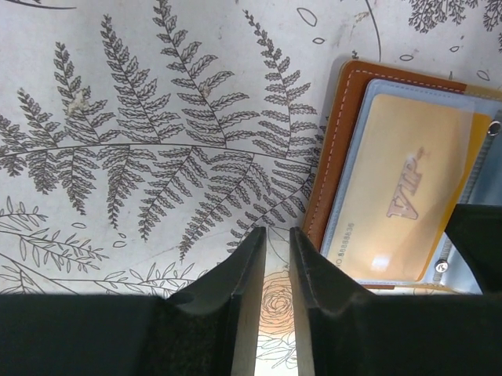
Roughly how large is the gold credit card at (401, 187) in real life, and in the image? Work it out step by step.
Real span ≈ 8.4 cm
Opposite edges: (366, 279), (434, 104)
Span in pixels = sqrt((434 - 366)^2 + (279 - 104)^2) = 188 px
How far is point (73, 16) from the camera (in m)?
0.108
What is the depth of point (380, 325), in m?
0.032
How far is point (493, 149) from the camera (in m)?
0.151
